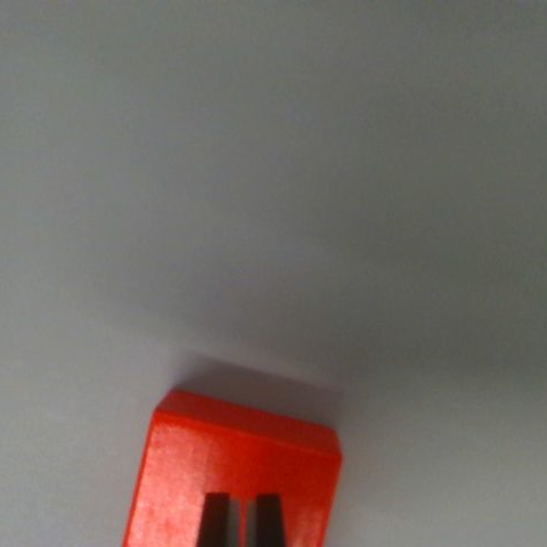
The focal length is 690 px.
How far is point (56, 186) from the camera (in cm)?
17.8
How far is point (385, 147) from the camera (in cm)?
17.1
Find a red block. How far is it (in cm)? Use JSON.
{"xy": [209, 445], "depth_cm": 15.9}
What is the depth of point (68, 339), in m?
0.181
